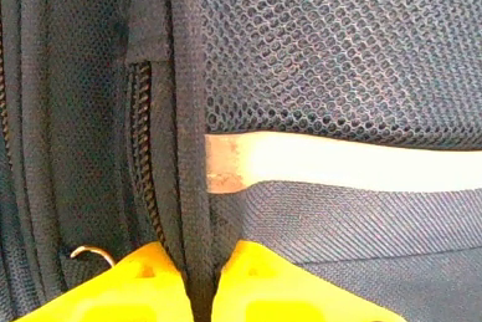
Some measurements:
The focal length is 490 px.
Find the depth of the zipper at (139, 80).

3.3 inches

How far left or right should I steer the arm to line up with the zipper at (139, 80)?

0.4 inches left

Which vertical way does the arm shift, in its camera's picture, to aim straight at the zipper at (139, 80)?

up

